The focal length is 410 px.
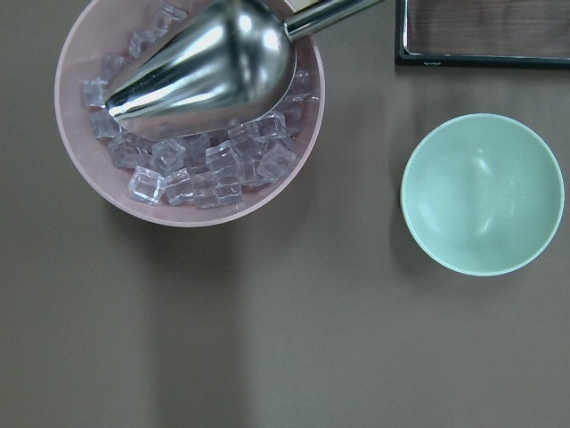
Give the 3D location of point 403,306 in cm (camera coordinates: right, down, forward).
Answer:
(11.3, 9.1, 40.0)

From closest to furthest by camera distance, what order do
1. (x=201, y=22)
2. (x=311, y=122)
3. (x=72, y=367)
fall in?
(x=201, y=22)
(x=311, y=122)
(x=72, y=367)

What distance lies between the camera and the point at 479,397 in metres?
0.40

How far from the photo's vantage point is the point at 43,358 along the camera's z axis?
39.5 centimetres

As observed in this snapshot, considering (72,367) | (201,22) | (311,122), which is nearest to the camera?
(201,22)

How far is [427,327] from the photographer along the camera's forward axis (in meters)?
0.40

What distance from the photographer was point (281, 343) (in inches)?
15.66

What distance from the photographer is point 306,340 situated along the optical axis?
1.306 ft

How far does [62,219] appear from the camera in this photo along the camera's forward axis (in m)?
0.40

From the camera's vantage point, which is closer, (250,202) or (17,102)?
(250,202)

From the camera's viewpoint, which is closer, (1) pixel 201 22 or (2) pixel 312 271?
(1) pixel 201 22

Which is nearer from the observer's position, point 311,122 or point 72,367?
point 311,122

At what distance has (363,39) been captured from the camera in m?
0.41

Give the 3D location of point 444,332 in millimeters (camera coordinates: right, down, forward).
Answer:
(154, 116, 399)

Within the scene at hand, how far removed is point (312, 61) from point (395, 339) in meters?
0.27

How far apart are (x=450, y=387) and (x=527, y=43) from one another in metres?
0.34

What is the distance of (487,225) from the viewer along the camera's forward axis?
15.46 inches

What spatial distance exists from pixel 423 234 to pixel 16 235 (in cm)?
38.6

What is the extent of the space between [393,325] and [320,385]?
3.58 inches

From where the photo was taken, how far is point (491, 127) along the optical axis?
14.11 inches

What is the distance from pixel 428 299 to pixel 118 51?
36.0 cm

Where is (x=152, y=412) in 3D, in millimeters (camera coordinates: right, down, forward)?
(-128, 192, 395)

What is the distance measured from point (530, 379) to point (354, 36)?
0.38 metres
